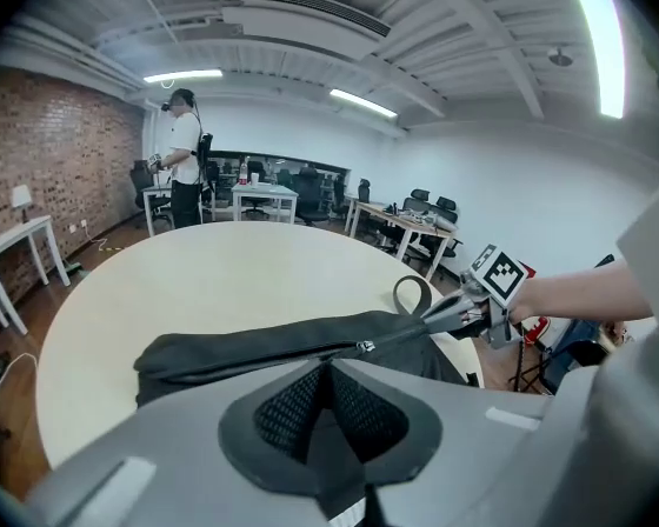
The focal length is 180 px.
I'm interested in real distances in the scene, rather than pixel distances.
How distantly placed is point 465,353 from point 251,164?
14.504ft

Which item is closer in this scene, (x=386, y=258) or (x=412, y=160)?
(x=386, y=258)

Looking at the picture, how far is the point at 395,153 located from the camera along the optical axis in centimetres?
372.0

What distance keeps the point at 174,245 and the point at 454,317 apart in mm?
748

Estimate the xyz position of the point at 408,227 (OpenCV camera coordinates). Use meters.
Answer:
(0.797, -0.366, 1.694)

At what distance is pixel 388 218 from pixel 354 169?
2878 mm

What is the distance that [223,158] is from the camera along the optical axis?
10.434ft

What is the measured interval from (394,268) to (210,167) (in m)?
4.339

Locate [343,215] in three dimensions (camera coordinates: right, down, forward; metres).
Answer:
(0.334, -1.180, 4.312)

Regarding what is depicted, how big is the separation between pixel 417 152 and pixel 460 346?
4099 mm

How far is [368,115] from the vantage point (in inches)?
120.21

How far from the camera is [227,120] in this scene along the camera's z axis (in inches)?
108.17

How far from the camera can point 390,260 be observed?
66.4cm

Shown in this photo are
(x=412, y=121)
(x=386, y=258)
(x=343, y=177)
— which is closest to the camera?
(x=386, y=258)

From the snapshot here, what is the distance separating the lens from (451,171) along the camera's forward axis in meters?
2.545

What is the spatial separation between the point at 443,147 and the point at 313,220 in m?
2.721

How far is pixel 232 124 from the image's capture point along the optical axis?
282.9 centimetres

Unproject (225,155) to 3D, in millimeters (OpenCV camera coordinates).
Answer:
(-2202, -2336, 3169)

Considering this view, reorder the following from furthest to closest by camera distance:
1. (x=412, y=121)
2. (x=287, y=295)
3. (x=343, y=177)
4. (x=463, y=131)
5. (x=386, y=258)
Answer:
1. (x=343, y=177)
2. (x=412, y=121)
3. (x=463, y=131)
4. (x=386, y=258)
5. (x=287, y=295)

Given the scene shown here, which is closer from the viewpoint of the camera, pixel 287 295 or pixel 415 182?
pixel 287 295

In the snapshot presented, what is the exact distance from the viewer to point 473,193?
2.240 meters

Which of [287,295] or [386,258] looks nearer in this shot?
[287,295]

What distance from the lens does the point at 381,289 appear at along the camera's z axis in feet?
1.521
